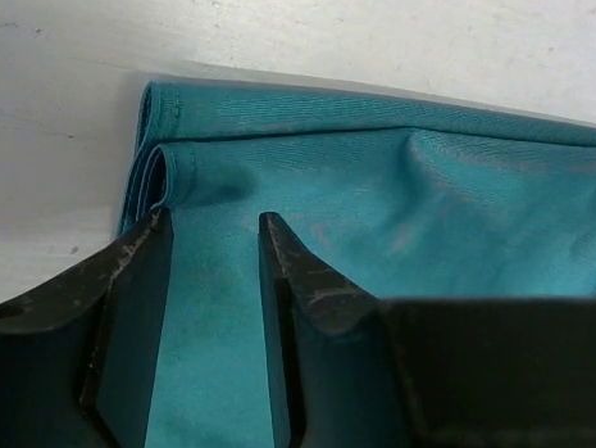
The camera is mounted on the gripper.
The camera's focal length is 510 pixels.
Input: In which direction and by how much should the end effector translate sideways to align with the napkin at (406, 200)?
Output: right by 72 mm
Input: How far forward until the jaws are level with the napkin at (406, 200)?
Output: 29 mm
